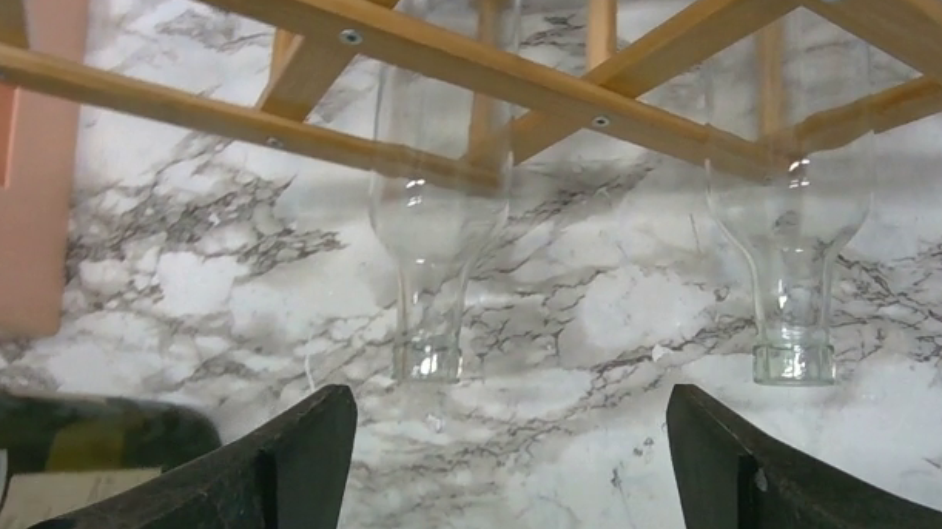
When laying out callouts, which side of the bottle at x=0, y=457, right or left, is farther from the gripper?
left
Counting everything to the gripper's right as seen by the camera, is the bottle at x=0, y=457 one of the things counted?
no
